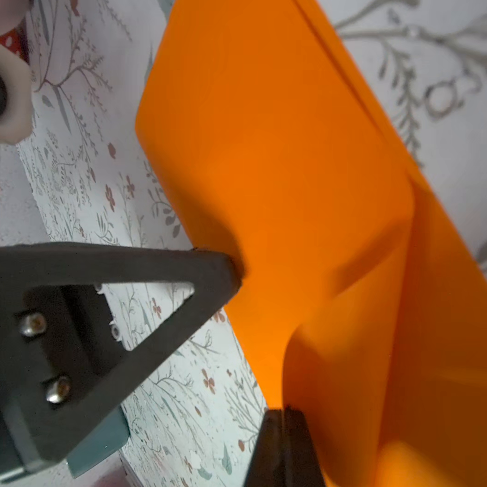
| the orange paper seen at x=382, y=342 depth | 3.2 inches. |
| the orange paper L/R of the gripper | Right. |
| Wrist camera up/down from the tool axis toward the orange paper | Up. |
